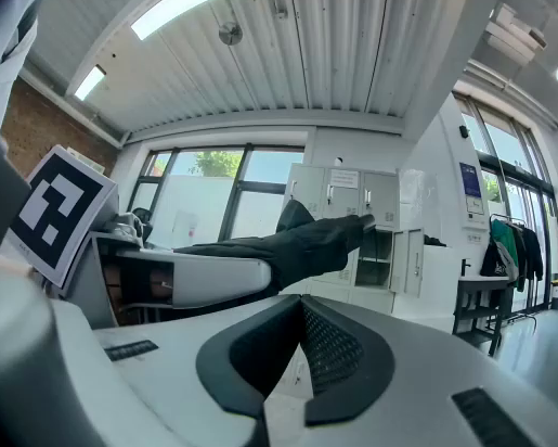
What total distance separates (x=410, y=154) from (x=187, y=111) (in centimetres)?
325.4

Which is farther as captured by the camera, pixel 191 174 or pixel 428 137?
pixel 191 174

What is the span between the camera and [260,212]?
2.064 meters

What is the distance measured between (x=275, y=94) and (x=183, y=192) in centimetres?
200.1

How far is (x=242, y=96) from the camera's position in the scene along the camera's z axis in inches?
69.69

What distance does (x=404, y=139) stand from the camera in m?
1.499

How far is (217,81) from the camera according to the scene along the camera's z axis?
159.5 centimetres

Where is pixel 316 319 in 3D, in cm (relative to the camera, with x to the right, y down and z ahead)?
(2.1, 5.7, 8.9)

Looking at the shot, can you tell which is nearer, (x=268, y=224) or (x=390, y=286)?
(x=390, y=286)

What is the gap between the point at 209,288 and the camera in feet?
0.317

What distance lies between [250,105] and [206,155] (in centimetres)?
114.0

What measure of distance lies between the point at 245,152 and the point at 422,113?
7.524 ft

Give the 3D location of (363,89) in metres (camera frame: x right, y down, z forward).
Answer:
(0.879, -1.456, 1.293)

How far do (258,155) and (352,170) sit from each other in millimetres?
1532

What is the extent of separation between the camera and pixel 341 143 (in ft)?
5.562

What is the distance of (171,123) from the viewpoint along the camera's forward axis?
2430 millimetres

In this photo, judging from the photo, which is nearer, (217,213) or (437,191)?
(437,191)

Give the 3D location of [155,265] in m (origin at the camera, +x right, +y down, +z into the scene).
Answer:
(-0.073, 0.025, 0.086)

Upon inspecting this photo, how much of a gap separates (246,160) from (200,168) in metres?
0.854

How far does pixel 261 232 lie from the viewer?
78.90 inches

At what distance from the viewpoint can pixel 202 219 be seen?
2.271 meters

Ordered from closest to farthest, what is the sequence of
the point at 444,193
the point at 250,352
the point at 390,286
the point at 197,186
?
the point at 250,352
the point at 390,286
the point at 444,193
the point at 197,186

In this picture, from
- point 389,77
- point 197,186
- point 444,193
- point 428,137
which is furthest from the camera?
point 197,186
